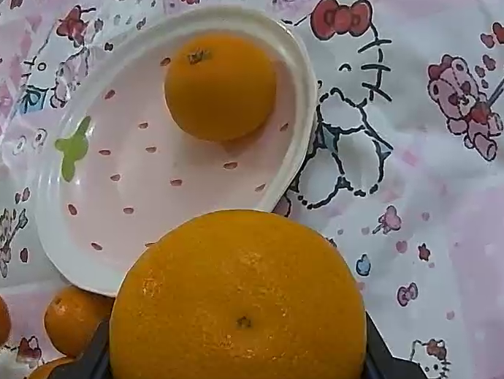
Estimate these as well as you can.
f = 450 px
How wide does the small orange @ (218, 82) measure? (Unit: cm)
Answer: About 6.0 centimetres.
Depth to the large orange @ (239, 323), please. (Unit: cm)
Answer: 8.8 centimetres or so.
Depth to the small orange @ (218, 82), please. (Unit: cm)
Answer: Roughly 22.5 centimetres from the viewpoint.
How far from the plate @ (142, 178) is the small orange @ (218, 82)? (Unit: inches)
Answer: I get 3.7 inches.
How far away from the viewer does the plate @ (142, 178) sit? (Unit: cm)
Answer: Looks like 28.7 centimetres.
